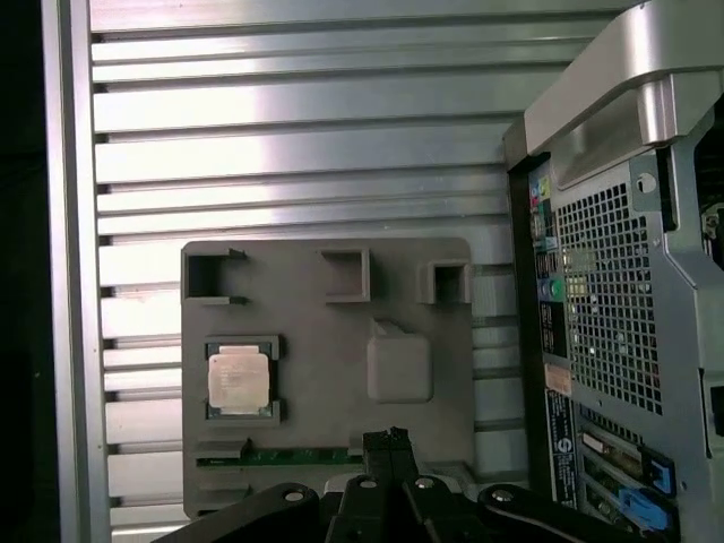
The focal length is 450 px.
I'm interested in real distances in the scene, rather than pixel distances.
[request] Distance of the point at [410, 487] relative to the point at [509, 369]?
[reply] 25.6 centimetres
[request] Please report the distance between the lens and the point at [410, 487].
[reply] 11.2 centimetres
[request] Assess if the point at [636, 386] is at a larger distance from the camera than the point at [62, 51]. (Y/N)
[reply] N
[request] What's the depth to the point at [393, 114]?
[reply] 35.0 centimetres
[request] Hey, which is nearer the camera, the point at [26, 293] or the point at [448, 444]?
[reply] the point at [448, 444]
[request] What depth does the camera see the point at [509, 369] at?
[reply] 34.6 centimetres
